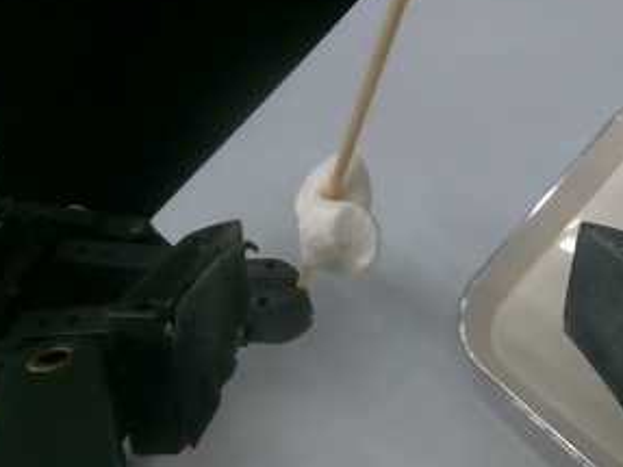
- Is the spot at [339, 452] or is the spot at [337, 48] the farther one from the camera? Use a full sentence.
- In terms of distance to the camera, between the spot at [339, 452] and the spot at [337, 48] the larger belongs to the spot at [337, 48].
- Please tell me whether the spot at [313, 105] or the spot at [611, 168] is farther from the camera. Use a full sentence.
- Seen from the camera, of the spot at [313, 105] and the spot at [611, 168] the further one is the spot at [313, 105].
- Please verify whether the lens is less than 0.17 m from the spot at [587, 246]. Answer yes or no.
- yes
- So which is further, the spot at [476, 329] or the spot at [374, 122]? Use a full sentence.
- As for the spot at [476, 329] and the spot at [374, 122], the farther away is the spot at [374, 122].
